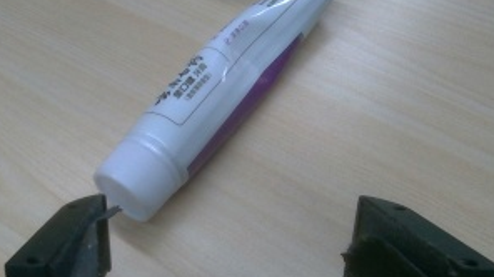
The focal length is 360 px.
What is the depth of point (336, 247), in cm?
14.2
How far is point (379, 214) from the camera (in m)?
0.08
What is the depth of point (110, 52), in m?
0.20
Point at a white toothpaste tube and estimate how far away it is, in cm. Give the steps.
Location: (207, 100)
Endpoints: (188, 67), (244, 116)
Apparent size = √((244 - 188)² + (116 - 67)²) = 74 px
True size ≈ 3.2 cm
Depth = focal length × true size / apparent size = 360 × 3.2 / 74 = 15.6 cm
